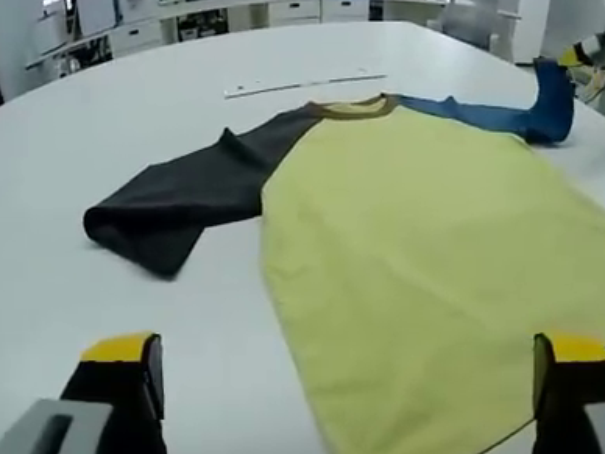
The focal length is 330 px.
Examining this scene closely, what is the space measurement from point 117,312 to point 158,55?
84.2 cm

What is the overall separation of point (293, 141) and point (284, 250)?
16.5 centimetres

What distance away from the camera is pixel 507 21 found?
2.34 metres

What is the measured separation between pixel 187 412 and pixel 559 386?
0.19m

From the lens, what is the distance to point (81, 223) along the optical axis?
0.29 m

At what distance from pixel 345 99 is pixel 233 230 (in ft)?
0.99

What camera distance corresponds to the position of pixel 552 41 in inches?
131.07

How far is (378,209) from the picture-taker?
282mm

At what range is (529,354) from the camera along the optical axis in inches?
6.75

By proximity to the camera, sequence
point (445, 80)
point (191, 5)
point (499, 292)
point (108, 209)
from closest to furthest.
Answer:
point (499, 292), point (108, 209), point (445, 80), point (191, 5)

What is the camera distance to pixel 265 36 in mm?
840

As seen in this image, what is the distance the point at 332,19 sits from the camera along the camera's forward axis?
211.9cm

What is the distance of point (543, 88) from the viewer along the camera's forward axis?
1.217ft

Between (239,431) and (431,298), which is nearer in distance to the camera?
(239,431)

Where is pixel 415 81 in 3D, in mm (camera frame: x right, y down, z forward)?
(201, -263, 530)

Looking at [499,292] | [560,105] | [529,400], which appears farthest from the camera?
[560,105]

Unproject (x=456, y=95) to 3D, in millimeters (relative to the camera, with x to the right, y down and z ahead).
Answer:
(259, -223, 486)

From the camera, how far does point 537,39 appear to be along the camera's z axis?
313.6 centimetres

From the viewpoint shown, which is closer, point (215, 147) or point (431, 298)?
point (431, 298)

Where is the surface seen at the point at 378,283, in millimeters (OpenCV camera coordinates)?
(53, 40, 228)

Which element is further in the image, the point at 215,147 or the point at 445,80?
the point at 445,80

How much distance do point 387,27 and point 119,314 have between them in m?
1.11

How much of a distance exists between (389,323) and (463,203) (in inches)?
5.89
